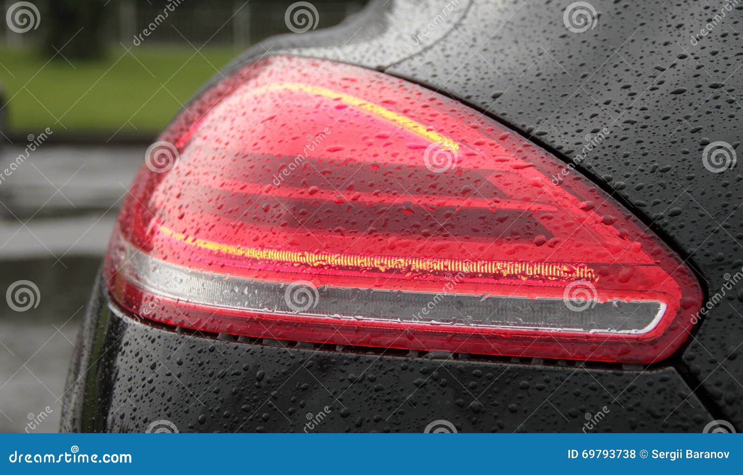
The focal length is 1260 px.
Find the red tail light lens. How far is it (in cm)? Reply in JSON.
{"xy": [386, 227], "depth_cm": 91.9}
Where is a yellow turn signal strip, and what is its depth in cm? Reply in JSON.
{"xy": [397, 261], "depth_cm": 91.6}
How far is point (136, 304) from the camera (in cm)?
103.0
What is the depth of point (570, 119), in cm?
92.1
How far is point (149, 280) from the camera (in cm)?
102.2
